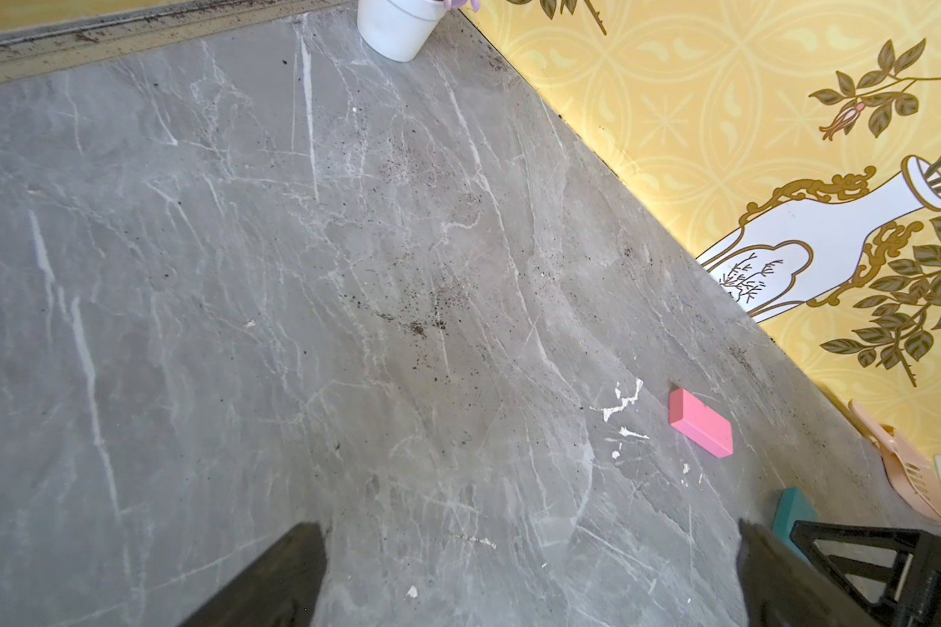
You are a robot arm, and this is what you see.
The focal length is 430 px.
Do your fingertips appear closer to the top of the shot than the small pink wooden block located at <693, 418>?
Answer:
Nope.
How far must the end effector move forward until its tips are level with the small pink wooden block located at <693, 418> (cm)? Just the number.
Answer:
20.5
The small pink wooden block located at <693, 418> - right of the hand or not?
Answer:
Yep.
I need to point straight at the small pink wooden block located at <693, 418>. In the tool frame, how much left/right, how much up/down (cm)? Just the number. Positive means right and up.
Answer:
(13.8, -14.1)
